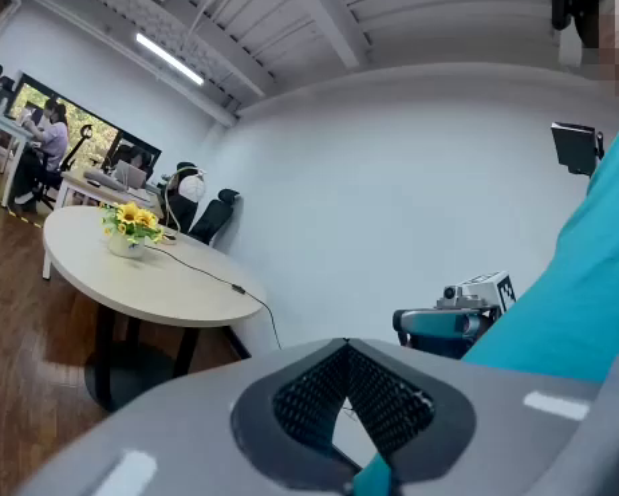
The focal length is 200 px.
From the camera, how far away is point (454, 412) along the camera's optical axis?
0.040 metres

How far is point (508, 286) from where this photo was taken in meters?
0.212

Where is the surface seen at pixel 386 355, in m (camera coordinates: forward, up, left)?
(0.080, -0.049, -0.033)

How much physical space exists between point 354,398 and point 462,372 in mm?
59

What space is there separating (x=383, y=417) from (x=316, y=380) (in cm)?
3.4

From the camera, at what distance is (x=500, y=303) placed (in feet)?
0.634

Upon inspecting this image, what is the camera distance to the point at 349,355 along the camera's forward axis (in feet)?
0.311

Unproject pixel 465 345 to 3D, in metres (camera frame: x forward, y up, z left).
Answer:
(0.200, -0.129, -0.197)

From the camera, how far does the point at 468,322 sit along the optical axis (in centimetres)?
19.7

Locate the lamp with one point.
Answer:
(188, 188)

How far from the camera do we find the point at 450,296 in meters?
0.269

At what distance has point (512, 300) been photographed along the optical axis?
20.3 centimetres

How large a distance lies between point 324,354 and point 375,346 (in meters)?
0.026

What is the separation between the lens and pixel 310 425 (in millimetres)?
72
